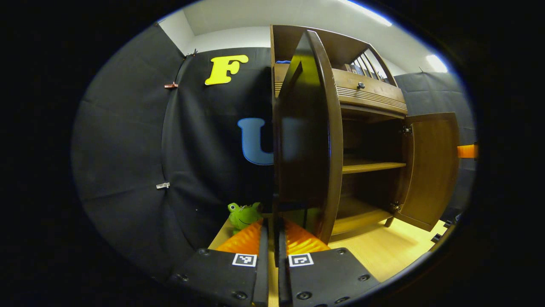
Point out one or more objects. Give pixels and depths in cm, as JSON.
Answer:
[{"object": "cabinet", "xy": [366, 89], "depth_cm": 33.4}, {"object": "green toy frog", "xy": [243, 215], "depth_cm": 47.5}]

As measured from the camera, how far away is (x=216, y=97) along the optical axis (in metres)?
0.733

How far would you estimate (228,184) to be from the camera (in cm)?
81.2

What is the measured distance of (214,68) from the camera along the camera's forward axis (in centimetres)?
70.4

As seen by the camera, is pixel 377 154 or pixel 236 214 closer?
pixel 236 214

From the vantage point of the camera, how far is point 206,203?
812 millimetres

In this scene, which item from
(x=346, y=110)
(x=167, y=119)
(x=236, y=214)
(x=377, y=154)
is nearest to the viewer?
(x=346, y=110)

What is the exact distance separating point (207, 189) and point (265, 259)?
86.9cm

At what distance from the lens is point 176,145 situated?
27.76 inches

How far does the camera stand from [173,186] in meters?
0.701

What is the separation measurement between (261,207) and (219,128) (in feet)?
1.843

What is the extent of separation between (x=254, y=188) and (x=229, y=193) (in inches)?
6.87

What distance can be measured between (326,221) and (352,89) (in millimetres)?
447

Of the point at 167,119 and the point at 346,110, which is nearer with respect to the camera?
the point at 346,110

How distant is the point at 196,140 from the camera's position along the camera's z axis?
0.742 meters

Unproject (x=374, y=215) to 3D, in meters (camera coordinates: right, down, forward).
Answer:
(0.501, 0.326, 0.460)

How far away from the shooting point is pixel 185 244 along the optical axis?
674 mm

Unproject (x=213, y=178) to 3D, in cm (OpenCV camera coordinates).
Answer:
(-36.5, 16.4, 79.3)
